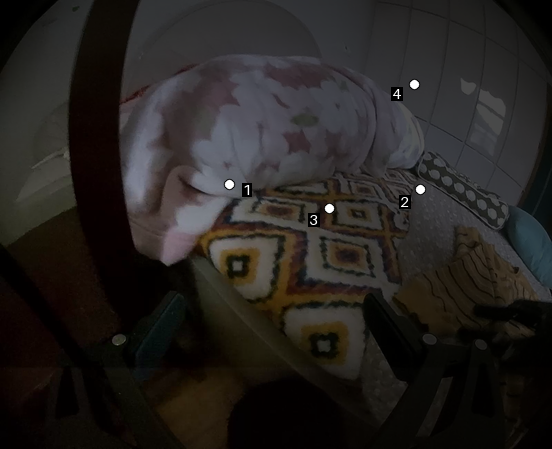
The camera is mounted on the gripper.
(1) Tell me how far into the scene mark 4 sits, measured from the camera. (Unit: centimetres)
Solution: 137.8 centimetres
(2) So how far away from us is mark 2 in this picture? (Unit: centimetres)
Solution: 53.6 centimetres
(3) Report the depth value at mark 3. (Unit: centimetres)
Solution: 35.7 centimetres
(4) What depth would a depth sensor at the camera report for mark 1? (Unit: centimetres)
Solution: 28.3 centimetres
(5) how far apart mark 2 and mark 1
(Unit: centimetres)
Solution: 57.6 centimetres
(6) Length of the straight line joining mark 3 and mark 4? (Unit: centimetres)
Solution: 218.7 centimetres
